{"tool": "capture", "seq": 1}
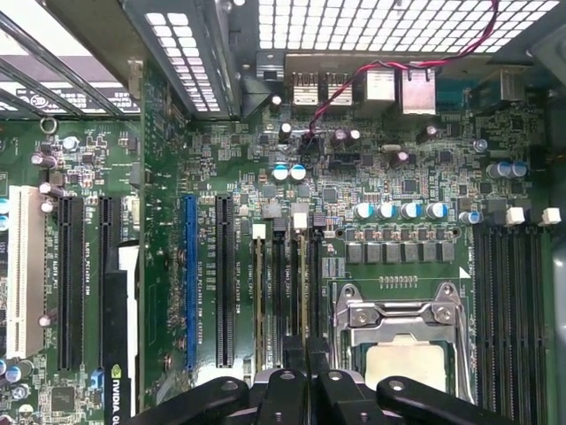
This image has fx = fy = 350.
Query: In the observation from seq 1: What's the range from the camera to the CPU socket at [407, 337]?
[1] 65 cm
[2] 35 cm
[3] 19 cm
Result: 3
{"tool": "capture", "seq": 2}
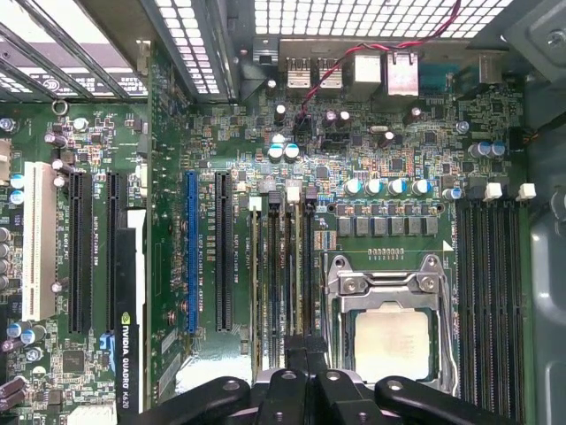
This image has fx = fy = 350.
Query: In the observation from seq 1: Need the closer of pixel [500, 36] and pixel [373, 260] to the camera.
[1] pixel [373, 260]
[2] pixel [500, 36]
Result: 2
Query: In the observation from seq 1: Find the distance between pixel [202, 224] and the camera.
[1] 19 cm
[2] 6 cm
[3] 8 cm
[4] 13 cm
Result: 1
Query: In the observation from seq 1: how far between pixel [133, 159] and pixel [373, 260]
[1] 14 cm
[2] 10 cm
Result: 1
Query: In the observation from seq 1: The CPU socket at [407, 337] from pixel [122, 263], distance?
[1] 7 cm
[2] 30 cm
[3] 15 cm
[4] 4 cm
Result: 3
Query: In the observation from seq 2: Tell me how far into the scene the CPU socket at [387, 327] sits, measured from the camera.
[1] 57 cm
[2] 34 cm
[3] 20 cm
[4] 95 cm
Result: 3
